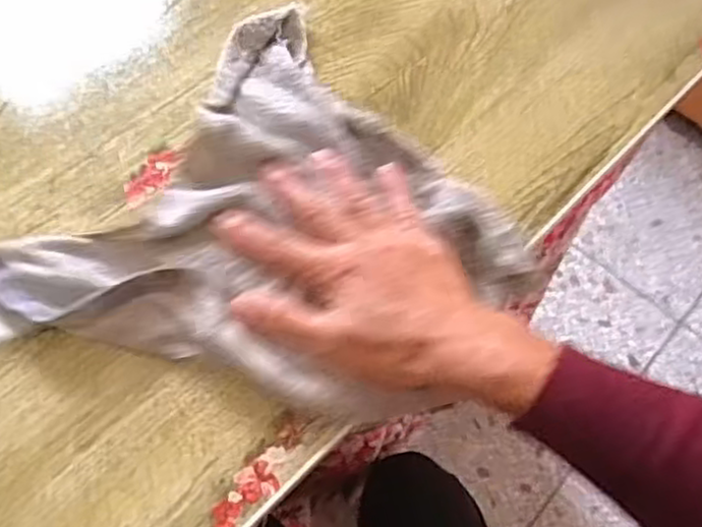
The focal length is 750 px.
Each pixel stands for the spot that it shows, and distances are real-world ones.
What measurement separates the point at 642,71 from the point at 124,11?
36.6cm

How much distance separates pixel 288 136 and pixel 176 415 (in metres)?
0.18

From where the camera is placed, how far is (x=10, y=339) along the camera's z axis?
38.0 cm

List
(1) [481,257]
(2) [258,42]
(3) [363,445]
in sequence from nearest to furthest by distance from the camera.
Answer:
(1) [481,257] → (2) [258,42] → (3) [363,445]

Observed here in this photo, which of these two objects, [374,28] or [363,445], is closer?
[374,28]

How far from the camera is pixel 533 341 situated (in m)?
0.37

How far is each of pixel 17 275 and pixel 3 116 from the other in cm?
12.0

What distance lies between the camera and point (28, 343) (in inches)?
15.00

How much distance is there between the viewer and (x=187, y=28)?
1.677 feet

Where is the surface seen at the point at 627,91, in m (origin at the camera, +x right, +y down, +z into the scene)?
(0.188, -0.118, 0.550)

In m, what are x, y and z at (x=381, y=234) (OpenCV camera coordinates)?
(0.015, -0.016, 0.423)

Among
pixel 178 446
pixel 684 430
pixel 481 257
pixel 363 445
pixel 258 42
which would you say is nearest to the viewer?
pixel 684 430

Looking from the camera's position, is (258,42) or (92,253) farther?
(258,42)

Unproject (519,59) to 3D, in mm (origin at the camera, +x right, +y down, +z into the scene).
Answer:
(115, -142, 548)

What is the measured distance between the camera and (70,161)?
444 millimetres

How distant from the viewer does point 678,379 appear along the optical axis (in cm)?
129.3

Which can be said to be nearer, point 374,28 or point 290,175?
point 290,175

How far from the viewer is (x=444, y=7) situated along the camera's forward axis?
561 mm

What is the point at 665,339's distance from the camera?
50.52 inches

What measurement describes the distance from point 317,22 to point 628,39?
0.739 feet

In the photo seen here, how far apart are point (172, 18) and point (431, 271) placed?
0.872ft

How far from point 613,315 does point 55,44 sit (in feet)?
3.48

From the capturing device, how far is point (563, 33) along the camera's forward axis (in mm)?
570
